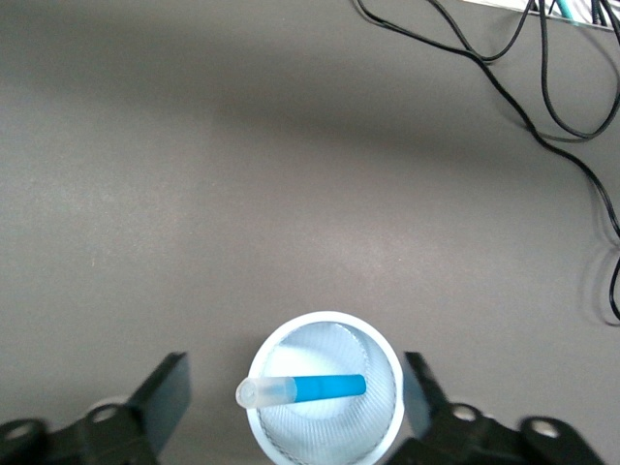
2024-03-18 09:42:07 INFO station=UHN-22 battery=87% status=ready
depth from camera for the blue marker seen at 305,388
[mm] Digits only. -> 228
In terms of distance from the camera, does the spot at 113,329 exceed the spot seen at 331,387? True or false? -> True
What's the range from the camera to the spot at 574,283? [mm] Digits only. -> 334
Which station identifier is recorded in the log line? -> UHN-22
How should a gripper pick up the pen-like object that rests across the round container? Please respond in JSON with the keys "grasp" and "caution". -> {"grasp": "Close the jaws gently across the middle of its barrel, from opposite sides.", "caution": "Avoid knocking the container while lifting the object."}
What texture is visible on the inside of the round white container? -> Fine ridges or ribbing
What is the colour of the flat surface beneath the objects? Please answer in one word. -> Grey
